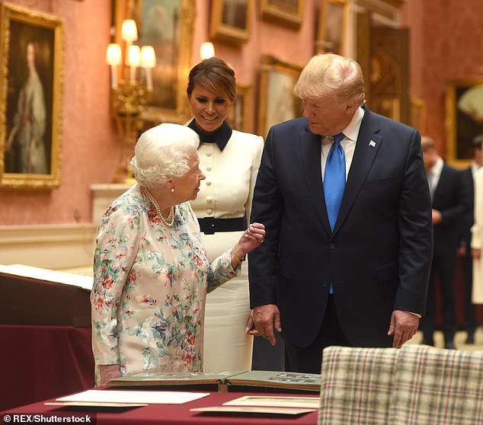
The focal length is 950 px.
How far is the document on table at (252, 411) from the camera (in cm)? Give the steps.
Edges: (190, 409), (311, 412)
Actual size ~ 31.7 cm
Size in pixels = sqrt((311 - 190)**2 + (412 - 409)**2) = 121 px
Depth = focal length * actual size / size in pixels = 950 * 31.7 / 121 = 248.9 cm
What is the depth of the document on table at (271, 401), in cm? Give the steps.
Edges: (224, 402), (319, 405)
Actual size ~ 26.2 cm
Size in pixels = sqrt((319 - 224)**2 + (405 - 402)**2) = 95 px
Depth = focal length * actual size / size in pixels = 950 * 26.2 / 95 = 262.0 cm
